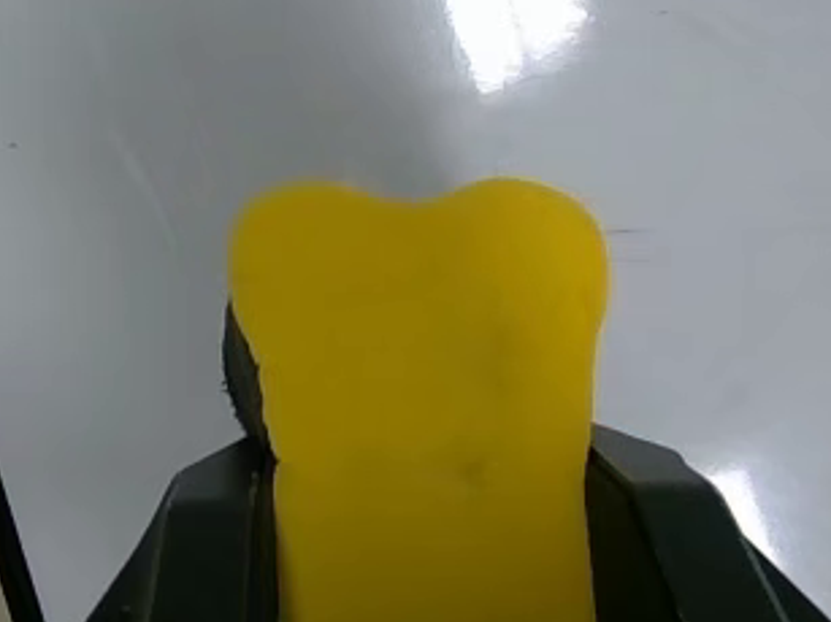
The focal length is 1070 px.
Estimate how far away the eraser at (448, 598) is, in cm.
8.0
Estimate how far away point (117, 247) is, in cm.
16.9
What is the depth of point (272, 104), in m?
0.163
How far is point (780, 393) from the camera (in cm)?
15.2
